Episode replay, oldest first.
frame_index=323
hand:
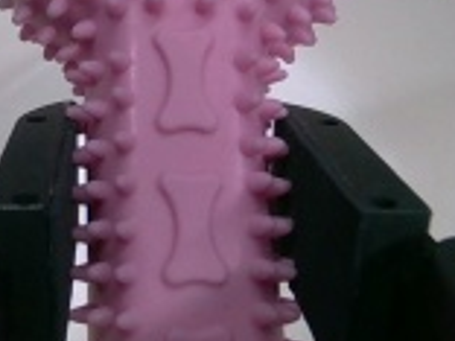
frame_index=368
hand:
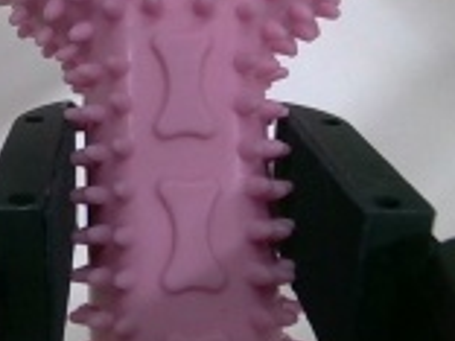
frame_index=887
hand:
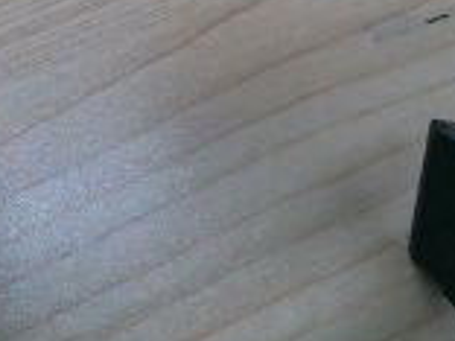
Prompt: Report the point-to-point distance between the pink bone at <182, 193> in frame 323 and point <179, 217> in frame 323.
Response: Approx. 0.3 cm.

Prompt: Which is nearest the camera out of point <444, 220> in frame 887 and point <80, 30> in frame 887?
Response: Point <444, 220> in frame 887.

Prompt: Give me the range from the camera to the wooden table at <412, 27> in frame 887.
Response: Approx. 13.1 cm.

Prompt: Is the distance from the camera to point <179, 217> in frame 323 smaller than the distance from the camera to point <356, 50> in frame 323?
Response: Yep.

